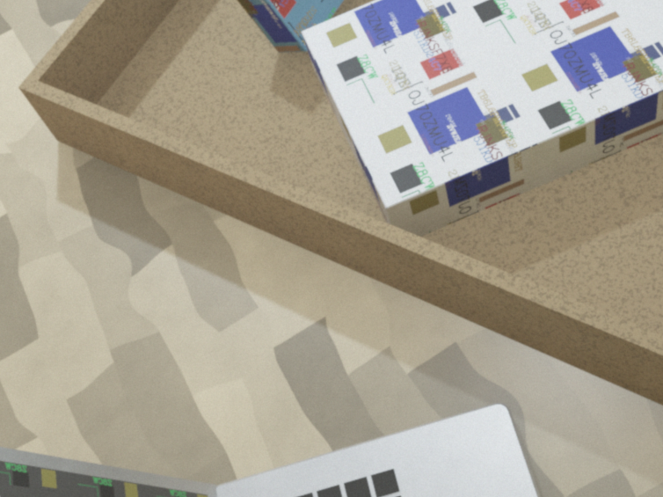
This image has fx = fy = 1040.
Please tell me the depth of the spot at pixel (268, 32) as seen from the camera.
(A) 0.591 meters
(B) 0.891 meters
B
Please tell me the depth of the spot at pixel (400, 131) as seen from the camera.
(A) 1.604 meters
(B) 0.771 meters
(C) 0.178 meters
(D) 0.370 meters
B
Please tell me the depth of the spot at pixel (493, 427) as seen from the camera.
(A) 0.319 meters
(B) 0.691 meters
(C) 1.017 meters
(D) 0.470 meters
B
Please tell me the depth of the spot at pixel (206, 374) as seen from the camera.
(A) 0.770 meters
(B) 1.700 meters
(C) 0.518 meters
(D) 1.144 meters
A
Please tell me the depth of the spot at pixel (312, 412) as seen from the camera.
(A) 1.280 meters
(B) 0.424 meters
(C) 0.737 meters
C
